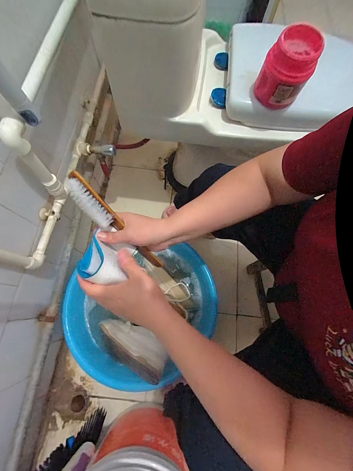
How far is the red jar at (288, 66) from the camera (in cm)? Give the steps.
Edges: (315, 27), (261, 104)
Real size ≈ 19.9 cm
Size in pixels = sqrt((315 - 261)^2 + (104 - 27)^2) = 94 px
Focal length ≈ 200 px
Depth = focal length * real size / size in pixels = 200 * 19.9 / 94 = 42.3 cm
